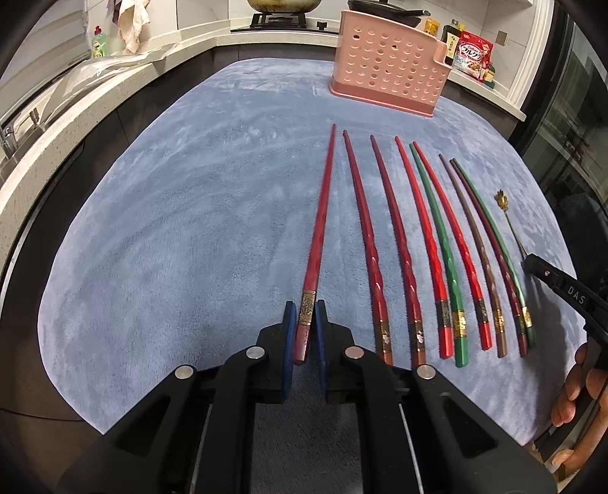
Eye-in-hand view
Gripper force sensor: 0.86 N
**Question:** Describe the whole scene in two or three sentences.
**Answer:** A row of red, green and brownish chopsticks is laid out on a blue-grey surface, with a pink perforated basket behind them. A black two-fingered gripper reaches in from the bottom, and a hand holding another black tool is at the right edge. Kitchen counters with a pot, bottles and a red packet are in the background.

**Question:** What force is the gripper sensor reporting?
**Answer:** The gripper force sensor is reporting 0.86 N.

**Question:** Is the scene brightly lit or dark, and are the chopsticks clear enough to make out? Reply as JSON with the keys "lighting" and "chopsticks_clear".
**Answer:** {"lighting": "bright", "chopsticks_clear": true}

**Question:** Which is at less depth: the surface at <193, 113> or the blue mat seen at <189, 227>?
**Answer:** Of the surface at <193, 113> and the blue mat seen at <189, 227>, nearest the camera position is the blue mat seen at <189, 227>.

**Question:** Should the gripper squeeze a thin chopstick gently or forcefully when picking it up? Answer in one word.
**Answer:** Gently

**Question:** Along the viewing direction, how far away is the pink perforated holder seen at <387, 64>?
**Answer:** From the lens, the pink perforated holder seen at <387, 64> is about 24.7 cm away.

